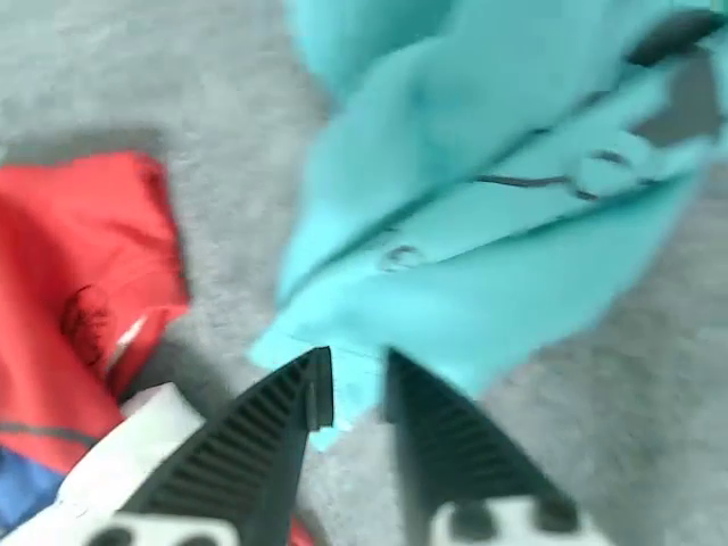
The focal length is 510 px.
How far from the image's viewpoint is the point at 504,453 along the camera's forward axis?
0.299 feet

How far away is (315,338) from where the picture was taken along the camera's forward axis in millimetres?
212

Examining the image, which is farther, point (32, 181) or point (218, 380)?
point (218, 380)

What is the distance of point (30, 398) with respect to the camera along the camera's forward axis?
17.4 cm

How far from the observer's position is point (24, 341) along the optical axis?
177 millimetres

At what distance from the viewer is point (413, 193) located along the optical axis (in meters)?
0.189

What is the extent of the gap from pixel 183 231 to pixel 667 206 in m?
0.184

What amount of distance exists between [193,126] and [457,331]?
129 millimetres

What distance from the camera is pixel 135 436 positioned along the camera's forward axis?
0.187 metres

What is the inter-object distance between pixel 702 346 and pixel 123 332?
23.3 centimetres

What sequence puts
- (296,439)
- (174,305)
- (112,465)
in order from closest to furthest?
(296,439) → (112,465) → (174,305)

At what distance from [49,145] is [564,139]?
193mm

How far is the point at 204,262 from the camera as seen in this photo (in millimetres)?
209

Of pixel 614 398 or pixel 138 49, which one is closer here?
pixel 138 49

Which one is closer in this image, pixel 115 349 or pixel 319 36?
pixel 319 36

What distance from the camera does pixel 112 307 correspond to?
0.194 meters

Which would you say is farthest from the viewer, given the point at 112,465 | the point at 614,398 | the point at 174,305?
the point at 614,398

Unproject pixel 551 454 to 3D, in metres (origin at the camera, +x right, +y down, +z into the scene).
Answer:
(0.084, 0.081, 0.231)

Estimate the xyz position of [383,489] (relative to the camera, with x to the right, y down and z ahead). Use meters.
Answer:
(0.010, 0.100, 0.239)

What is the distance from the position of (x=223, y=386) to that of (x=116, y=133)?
0.112 m

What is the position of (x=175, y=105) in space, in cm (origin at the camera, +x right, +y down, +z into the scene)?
(-7.0, -6.3, 19.3)

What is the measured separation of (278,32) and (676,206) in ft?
0.526

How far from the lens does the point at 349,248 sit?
19.4 centimetres
